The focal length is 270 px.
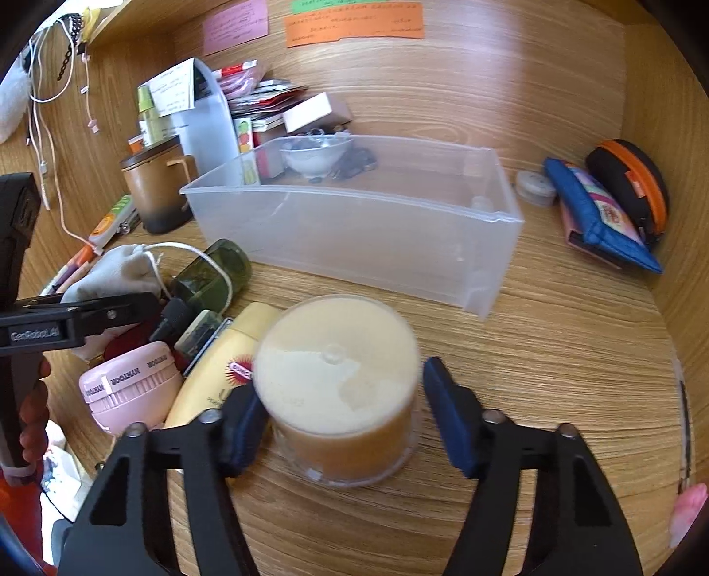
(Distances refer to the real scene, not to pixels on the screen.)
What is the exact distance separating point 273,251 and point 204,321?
0.079 meters

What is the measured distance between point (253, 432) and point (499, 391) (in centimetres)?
13.0

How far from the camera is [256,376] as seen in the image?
0.086 meters

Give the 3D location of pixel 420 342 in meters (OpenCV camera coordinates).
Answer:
(0.044, 0.030, 0.163)

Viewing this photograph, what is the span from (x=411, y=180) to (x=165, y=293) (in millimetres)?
261

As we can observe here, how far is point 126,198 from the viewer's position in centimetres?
32.3

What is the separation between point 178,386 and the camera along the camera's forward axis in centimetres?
11.9

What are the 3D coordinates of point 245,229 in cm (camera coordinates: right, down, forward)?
(-8.1, -5.0, 19.8)

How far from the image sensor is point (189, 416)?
0.339ft

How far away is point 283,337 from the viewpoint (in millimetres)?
94

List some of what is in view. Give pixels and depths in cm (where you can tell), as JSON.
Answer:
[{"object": "blue pouch", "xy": [597, 212]}, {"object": "yellow tube", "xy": [217, 372], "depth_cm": 12.1}, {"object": "clear plastic bin", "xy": [354, 221]}, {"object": "orange-trimmed black case", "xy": [629, 186]}, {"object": "dark green bottle", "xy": [212, 275], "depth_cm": 16.8}, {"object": "pink round case", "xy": [132, 385], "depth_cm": 9.2}]

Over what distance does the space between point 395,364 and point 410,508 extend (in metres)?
0.077

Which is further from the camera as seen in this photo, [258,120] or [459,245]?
[258,120]

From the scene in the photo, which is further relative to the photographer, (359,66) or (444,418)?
(359,66)

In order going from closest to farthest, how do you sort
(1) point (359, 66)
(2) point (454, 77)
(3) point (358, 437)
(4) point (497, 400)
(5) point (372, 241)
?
(3) point (358, 437), (4) point (497, 400), (5) point (372, 241), (2) point (454, 77), (1) point (359, 66)

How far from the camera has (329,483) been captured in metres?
0.105

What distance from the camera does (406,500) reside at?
3.84 inches

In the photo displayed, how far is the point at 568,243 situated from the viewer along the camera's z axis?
23.1 cm
